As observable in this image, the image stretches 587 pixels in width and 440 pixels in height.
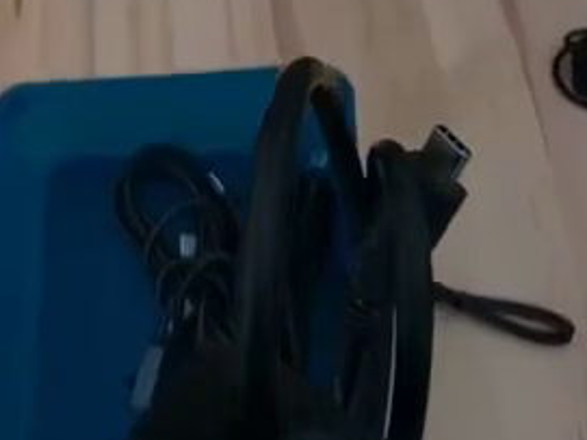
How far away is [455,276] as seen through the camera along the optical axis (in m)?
0.394

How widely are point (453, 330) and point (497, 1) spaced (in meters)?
0.212

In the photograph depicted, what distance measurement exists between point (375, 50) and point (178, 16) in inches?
5.00

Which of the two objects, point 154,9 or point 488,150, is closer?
point 488,150

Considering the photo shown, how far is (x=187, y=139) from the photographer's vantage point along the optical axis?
388 mm

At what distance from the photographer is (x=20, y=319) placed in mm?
372

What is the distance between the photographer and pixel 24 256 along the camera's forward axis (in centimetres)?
38.1

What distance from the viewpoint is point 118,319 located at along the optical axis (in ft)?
1.235

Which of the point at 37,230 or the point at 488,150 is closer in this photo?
the point at 37,230

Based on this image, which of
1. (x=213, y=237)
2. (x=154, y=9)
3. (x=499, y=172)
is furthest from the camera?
(x=154, y=9)

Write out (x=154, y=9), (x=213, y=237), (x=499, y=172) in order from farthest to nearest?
(x=154, y=9)
(x=499, y=172)
(x=213, y=237)

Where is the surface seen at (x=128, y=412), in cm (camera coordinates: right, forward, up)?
(-8.7, 35.9, -10.2)

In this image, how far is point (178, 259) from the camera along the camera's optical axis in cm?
36.4

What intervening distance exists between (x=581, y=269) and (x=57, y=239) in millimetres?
287

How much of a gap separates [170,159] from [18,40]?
15.2cm

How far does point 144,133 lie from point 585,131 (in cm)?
24.9

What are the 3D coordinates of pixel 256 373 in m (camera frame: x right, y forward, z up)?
(-0.005, 0.091, -0.020)

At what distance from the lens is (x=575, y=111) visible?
0.435 m

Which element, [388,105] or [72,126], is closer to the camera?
[72,126]

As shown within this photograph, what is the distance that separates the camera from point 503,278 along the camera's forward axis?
1.294ft

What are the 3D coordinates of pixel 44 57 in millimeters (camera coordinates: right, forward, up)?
(-162, 444, 106)

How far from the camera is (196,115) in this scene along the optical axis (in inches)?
14.87

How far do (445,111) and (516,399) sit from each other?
0.168 m
